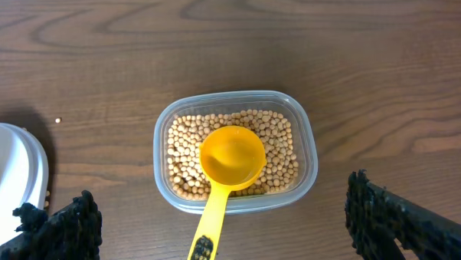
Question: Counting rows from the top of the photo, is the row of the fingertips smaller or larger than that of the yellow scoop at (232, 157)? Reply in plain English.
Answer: The row number is larger for the fingertips.

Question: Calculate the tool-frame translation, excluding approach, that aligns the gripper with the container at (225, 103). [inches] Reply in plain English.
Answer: To center the container at (225, 103) on the tool axis, the gripper moves 0.5 inches right and 1.0 inches down.

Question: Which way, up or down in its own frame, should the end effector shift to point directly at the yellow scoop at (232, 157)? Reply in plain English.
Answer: For pointing at the yellow scoop at (232, 157), the required vertical shift in the gripper's frame is down.

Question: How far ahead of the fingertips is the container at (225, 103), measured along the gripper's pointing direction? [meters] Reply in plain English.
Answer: Measured along the approach axis, the fingertips are short of the container at (225, 103) by 0.183 meters.

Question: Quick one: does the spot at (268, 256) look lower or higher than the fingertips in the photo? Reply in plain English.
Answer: The spot at (268, 256) is lower in the photo.

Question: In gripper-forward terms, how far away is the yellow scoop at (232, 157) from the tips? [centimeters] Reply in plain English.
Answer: The approach-axis offset between the TCP and the yellow scoop at (232, 157) is 14.4 centimeters.

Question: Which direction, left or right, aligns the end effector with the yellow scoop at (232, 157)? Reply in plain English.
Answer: From the hand's current position, the yellow scoop at (232, 157) is to the right.

